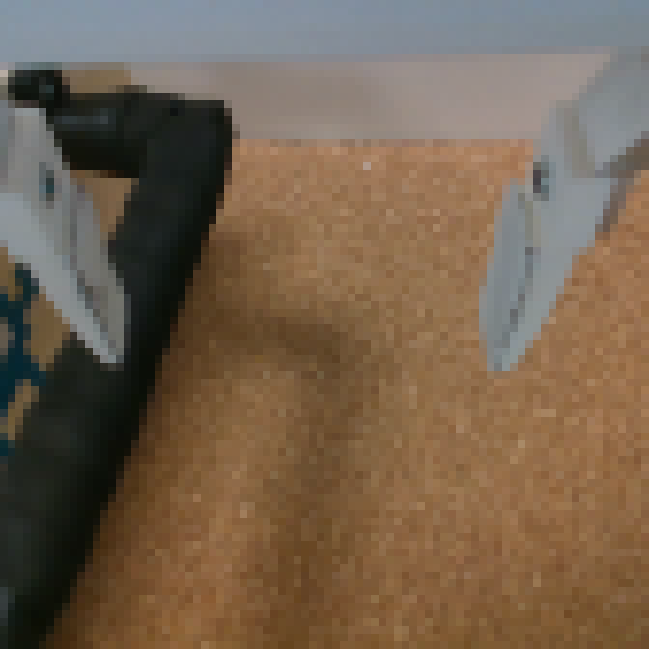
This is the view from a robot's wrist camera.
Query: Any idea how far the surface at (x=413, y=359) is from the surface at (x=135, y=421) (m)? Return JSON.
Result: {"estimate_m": 0.204}
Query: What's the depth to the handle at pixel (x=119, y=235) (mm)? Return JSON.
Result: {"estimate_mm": 270}
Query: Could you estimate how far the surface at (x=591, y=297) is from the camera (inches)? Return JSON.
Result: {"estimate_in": 17.0}
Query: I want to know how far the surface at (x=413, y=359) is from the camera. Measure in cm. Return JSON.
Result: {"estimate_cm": 42.5}
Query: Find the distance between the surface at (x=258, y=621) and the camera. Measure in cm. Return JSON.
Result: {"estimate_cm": 35.7}
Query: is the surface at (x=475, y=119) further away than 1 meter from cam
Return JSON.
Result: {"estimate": false}
